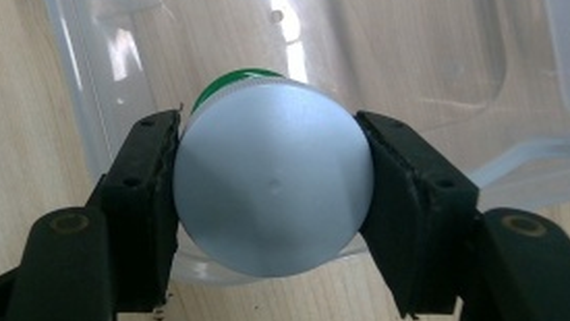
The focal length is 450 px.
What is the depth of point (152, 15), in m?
0.22
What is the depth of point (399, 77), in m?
0.22
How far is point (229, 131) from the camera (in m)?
0.08
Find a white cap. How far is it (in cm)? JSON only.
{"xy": [274, 172], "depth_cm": 8.3}
